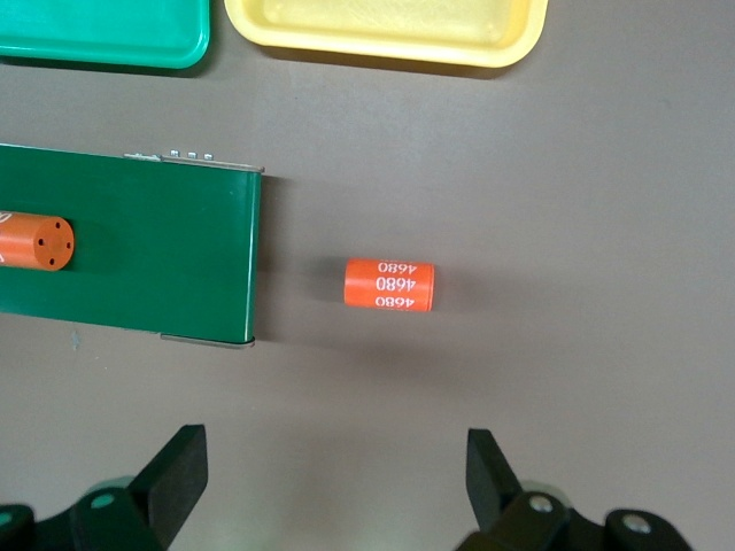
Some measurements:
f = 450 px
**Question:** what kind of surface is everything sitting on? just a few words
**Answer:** a plain, smooth grey surface

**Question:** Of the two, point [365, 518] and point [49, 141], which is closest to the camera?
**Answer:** Point [49, 141] is closest.

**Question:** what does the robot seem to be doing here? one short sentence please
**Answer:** it seems to be getting ready to pick up a small printed cylinder.

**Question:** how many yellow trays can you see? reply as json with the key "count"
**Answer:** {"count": 1}

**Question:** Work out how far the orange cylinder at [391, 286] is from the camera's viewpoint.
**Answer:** Estimated at 38.9 centimeters.

